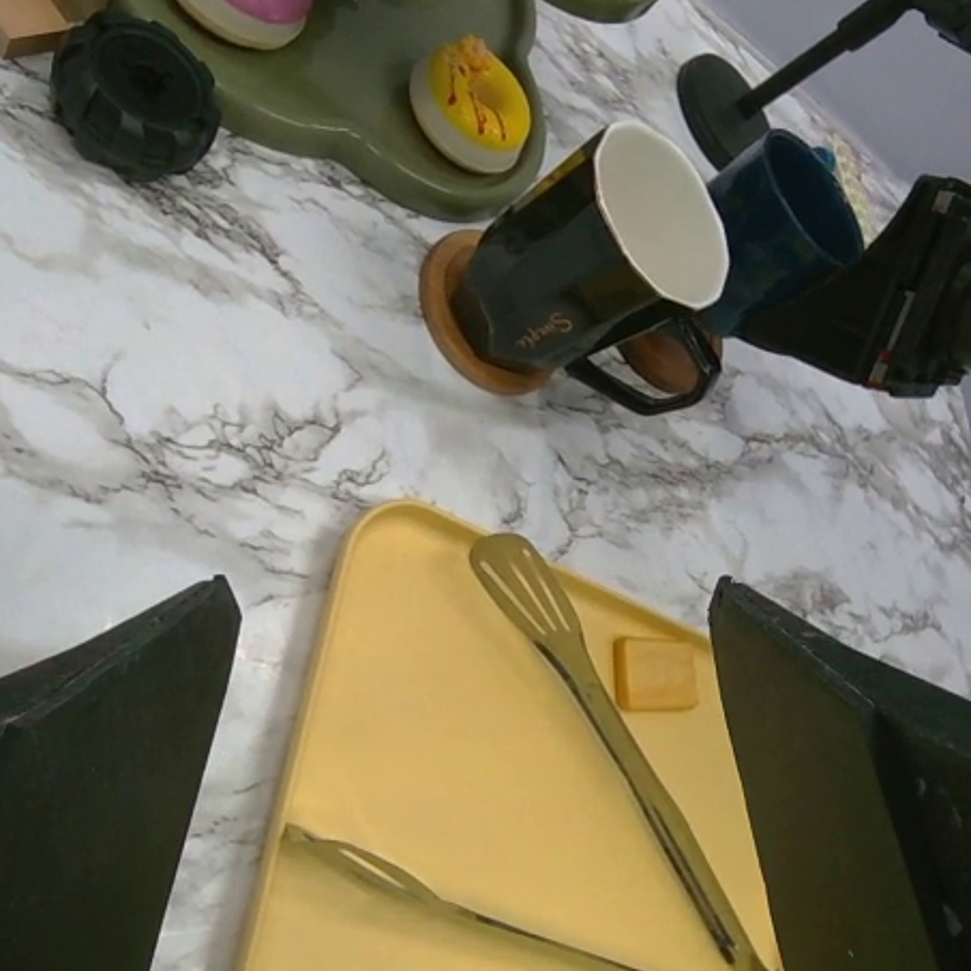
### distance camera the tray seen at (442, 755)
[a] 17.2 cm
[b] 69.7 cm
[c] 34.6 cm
c

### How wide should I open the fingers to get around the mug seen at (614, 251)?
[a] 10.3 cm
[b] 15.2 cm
a

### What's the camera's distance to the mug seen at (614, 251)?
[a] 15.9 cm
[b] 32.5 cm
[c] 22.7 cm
b

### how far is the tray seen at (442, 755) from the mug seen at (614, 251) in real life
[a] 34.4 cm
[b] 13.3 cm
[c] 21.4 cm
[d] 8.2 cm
c

